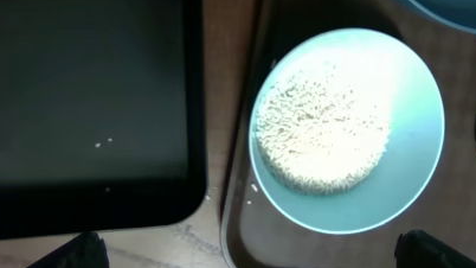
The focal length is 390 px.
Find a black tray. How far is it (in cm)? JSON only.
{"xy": [37, 87], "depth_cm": 23.4}
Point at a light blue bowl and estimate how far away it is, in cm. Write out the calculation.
Position in the image: (349, 211)
Endpoints: (346, 29), (346, 233)
Size in the image = 233 - 29 = 204 px
Actual size: about 12.2 cm
Distance = focal length * actual size / size in the image = 390 * 12.2 / 204 = 23.3 cm
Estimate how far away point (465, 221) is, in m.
0.30
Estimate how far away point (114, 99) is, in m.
0.24
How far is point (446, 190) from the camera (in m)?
0.29
